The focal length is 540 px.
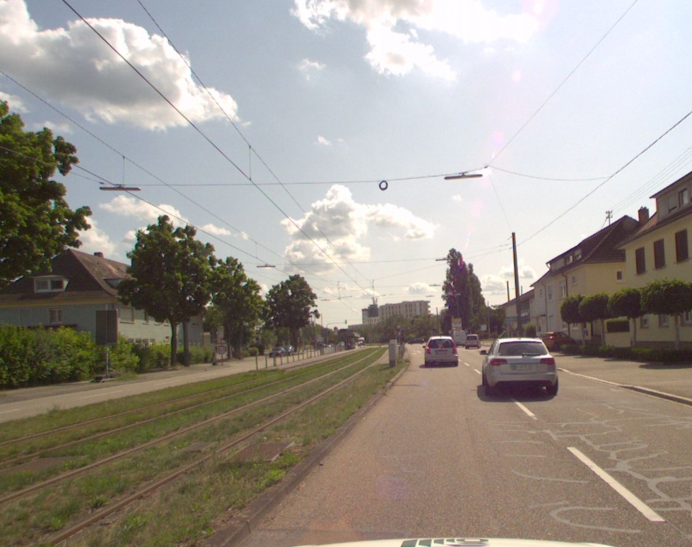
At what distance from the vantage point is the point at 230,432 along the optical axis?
9846 millimetres

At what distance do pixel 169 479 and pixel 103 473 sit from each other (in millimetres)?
1234

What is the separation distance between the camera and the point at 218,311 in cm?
7508

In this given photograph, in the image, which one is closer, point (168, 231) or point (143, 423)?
point (143, 423)

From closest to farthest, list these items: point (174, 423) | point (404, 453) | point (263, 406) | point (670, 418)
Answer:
1. point (404, 453)
2. point (670, 418)
3. point (174, 423)
4. point (263, 406)

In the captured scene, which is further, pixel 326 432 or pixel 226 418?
pixel 226 418

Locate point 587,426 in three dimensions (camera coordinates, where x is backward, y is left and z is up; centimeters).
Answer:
(-818, -402, -248)

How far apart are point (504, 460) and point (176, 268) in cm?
4279

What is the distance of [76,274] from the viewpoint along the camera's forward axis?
52.3 m

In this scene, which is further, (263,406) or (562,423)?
(263,406)

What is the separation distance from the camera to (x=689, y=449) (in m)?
6.10

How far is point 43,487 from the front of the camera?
6821 millimetres

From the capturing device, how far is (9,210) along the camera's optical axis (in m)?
22.1

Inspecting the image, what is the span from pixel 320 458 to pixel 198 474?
57.8 inches

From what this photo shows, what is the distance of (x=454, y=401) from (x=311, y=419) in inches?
143

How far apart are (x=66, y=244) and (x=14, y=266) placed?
3.81 meters

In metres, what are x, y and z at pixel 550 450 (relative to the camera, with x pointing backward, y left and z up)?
(-6.58, -2.72, -2.31)

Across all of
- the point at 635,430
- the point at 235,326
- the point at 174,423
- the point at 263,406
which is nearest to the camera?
the point at 635,430

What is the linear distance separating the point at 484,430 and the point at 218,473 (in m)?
4.12

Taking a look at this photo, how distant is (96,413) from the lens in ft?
47.6

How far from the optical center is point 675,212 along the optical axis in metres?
26.0

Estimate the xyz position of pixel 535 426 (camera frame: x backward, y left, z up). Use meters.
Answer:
(-8.34, -3.17, -2.50)

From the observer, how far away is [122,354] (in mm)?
37163
